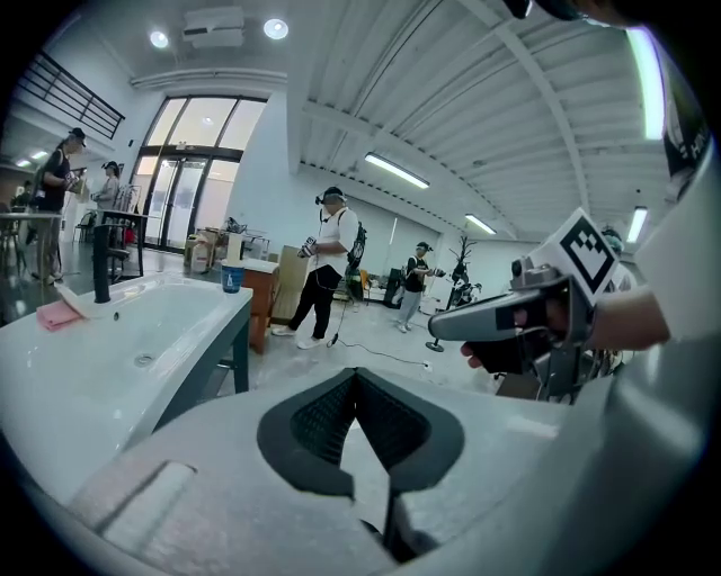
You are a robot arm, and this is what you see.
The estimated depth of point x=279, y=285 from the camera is 11.3ft.
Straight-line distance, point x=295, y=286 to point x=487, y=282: 17.1ft.
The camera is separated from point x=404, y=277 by 10.2ft.
